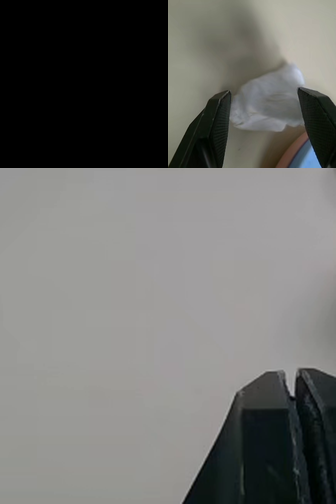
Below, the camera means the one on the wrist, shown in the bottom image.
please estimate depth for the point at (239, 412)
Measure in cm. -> Depth: 7.8 centimetres.
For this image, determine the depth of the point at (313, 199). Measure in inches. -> 14.1 inches.
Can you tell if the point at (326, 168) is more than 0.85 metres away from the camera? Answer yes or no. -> no
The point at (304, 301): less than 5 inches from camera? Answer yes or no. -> no
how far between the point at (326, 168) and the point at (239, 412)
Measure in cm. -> About 35.4 centimetres.
